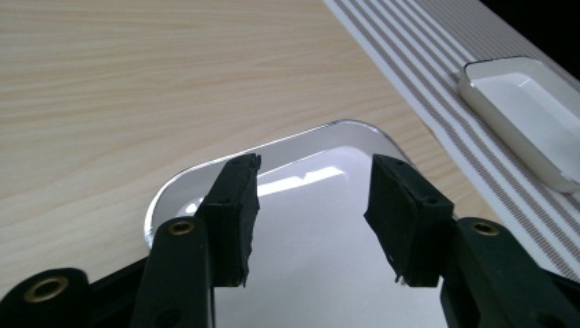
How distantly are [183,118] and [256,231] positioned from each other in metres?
0.090

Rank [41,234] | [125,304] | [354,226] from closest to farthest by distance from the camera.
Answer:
[125,304]
[41,234]
[354,226]

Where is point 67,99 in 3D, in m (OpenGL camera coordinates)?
(-0.134, 0.039, -0.178)

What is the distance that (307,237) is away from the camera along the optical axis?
0.165m

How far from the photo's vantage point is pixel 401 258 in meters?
0.079

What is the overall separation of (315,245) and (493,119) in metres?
0.219

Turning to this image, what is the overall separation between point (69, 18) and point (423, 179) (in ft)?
0.871

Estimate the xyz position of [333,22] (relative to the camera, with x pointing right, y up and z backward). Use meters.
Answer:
(0.047, 0.150, -0.314)

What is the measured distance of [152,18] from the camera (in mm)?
241

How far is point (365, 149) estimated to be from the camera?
0.672 ft

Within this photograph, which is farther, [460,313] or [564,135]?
[564,135]

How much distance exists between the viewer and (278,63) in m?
0.251

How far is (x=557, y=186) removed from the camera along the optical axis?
24.0 cm

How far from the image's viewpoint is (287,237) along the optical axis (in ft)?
0.531

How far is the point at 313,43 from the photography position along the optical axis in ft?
0.927

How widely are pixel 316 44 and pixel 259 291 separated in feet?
0.750

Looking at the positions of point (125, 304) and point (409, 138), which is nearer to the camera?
point (125, 304)
